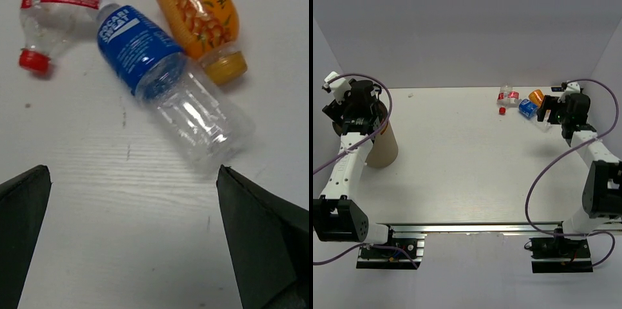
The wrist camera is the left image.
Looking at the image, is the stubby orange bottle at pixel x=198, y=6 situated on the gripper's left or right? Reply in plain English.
To bring the tool in line with the stubby orange bottle at pixel x=198, y=6, nudge it right.
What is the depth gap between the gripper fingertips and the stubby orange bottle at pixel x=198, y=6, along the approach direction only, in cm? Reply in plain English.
The approach depth from the fingertips to the stubby orange bottle at pixel x=198, y=6 is about 18.0 centimetres.
